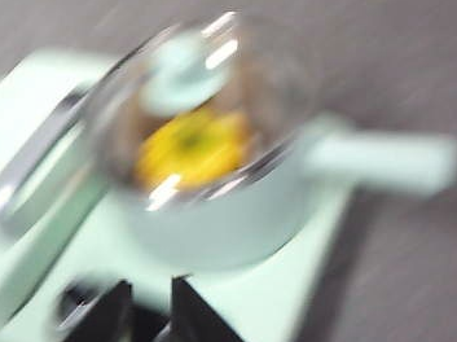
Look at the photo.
Measured across, the lid comes to 6.1 inches.
